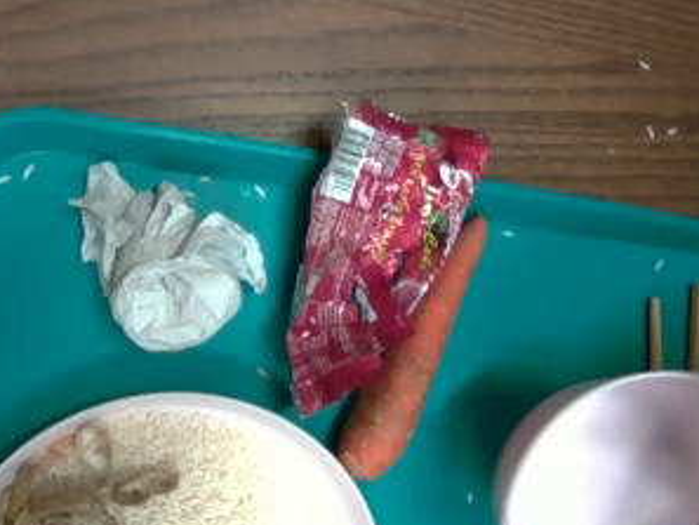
> Compute the depth of the spot at pixel 212,182 in camera coordinates.
A: 0.23m
B: 0.47m
C: 0.33m
D: 0.16m
C
> Along the optical axis, what's the offset from the spot at pixel 3,229 to the spot at pixel 464,213?
A: 0.11m
B: 0.40m
C: 0.06m
D: 0.21m
C
> How far back from the lens is the spot at pixel 220,191?
A: 0.18m
B: 0.33m
C: 0.59m
D: 1.05m
B
> Verify: the spot at pixel 620,276 has smaller depth from the camera than the spot at pixel 121,31.
A: Yes
B: No
B
> What's the depth of the spot at pixel 22,281 in this frame?
A: 0.45m
B: 0.30m
B
> The spot at pixel 22,281 and the spot at pixel 220,191: distance?
A: 0.09m
B: 0.06m
A
